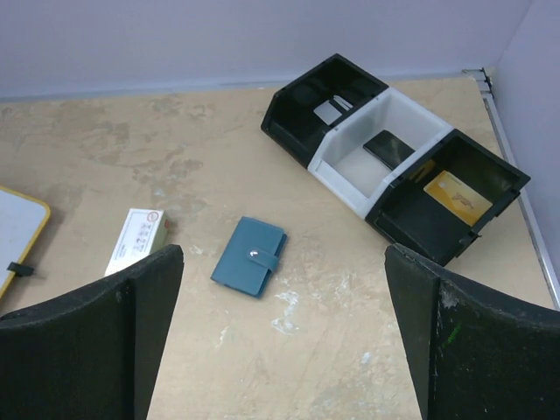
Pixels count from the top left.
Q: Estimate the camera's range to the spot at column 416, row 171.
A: Approximately 46.8 cm.
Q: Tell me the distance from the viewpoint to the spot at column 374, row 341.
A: Approximately 44.1 cm.
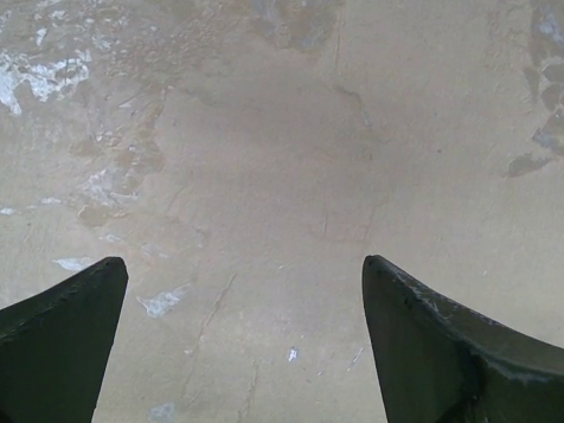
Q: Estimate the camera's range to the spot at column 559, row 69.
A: Approximately 30.0 cm.
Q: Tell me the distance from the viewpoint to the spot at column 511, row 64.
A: Approximately 29.2 cm.
